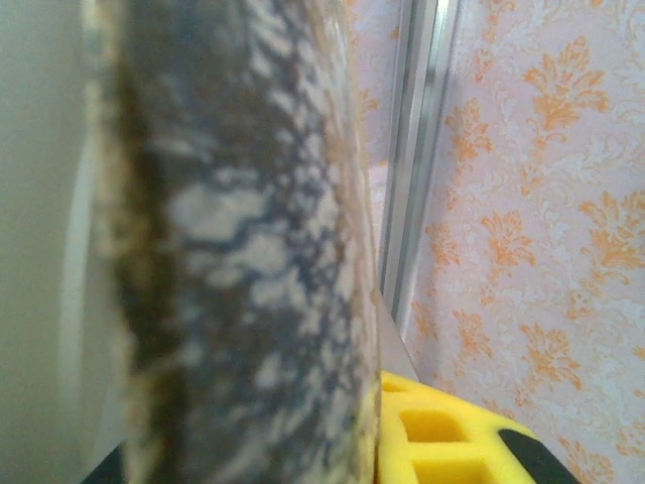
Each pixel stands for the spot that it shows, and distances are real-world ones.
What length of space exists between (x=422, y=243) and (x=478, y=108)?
17.2 cm

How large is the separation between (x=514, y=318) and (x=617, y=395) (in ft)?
0.293

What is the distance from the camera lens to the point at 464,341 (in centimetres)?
41.4

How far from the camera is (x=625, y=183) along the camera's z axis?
0.716 feet

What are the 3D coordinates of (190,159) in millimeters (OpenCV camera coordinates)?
(-17, -10, 51)

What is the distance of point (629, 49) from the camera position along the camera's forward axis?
0.200 metres

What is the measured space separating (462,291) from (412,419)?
34.7cm

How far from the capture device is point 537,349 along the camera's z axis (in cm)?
31.7

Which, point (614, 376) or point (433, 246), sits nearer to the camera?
point (614, 376)

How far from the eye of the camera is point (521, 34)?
255 millimetres

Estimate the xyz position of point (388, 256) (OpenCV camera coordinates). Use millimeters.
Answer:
(72, 21, 458)

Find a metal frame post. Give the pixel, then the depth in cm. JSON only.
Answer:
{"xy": [413, 152], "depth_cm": 36.8}

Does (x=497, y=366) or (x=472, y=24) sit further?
(x=497, y=366)

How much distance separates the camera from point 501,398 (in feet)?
1.244

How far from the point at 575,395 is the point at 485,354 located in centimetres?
10.0

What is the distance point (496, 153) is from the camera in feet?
0.998

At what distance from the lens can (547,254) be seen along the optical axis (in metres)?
0.282

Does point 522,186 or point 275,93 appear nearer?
point 275,93
